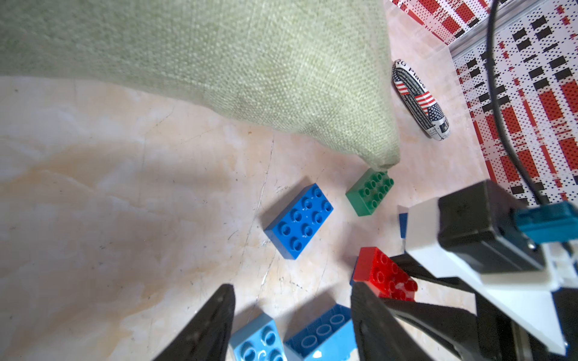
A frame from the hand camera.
In this photo, does the surface at (413,47) lie less than 10 in from the point the shot was taken from? Write 1 for yes and 0 for no.

0

Give the range difference of the surface at (318,292) relative to the surface at (87,101). Tell me briefly.

The surface at (318,292) is farther by 2 in.

Find the distance between the surface at (240,13) and the camera. Tell me briefly.

Approximately 3 in.

How far does the surface at (262,64) lie from the point of view of this shot? Tell me briefly.

I'd say 4 in.

Along the viewing direction, how far away is the surface at (226,291)? Tell me briefly.

Around 3 in.

